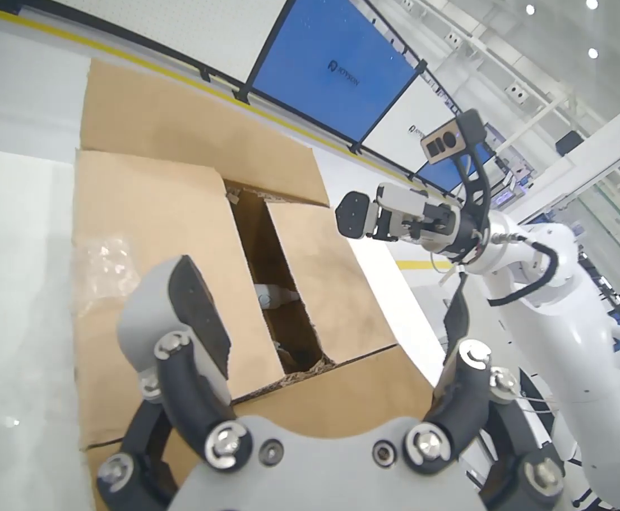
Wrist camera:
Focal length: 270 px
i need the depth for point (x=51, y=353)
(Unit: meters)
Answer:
The camera is 0.264m from point (x=51, y=353).
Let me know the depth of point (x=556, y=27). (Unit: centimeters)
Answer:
I'd say 434.8cm.
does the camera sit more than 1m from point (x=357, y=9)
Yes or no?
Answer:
yes
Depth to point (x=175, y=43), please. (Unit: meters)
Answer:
Close to 1.899m.
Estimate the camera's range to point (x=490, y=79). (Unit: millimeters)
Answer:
It's about 5172mm away.
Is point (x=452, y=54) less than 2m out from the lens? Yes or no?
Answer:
no
